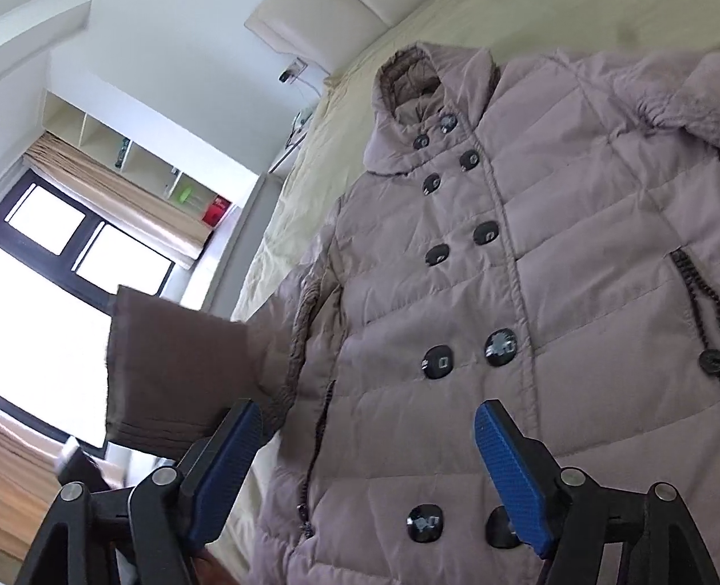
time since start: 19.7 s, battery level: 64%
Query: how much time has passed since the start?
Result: 19.7 seconds
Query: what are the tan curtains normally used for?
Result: blocking light and giving privacy
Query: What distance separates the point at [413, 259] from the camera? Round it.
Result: 0.37 m
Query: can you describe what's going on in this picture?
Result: a mauve-grey quilted coat is spread out on a pale yellow-green bed, with one sleeve near a gripper that has blue pads. behind it there's a bright window with tan curtains and some shelves with a few small items. the view is tilted, so the room looks slanted.
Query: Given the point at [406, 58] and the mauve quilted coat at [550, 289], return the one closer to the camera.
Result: The mauve quilted coat at [550, 289]
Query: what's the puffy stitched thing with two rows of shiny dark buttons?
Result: it's a quilted winter coat.
